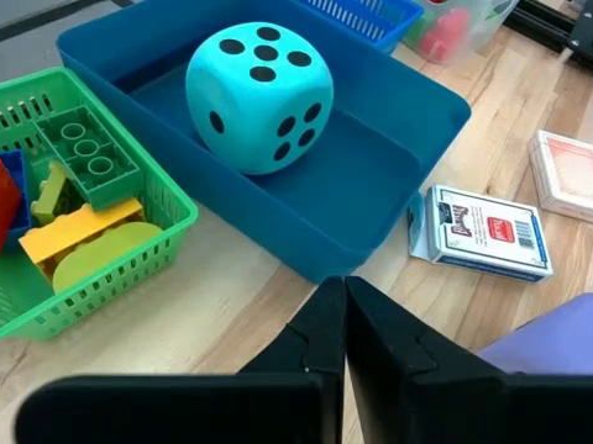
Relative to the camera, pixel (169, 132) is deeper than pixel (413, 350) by 181 millimetres.
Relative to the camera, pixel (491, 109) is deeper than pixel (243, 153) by 149 millimetres.
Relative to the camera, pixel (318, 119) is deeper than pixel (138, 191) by 49 millimetres.
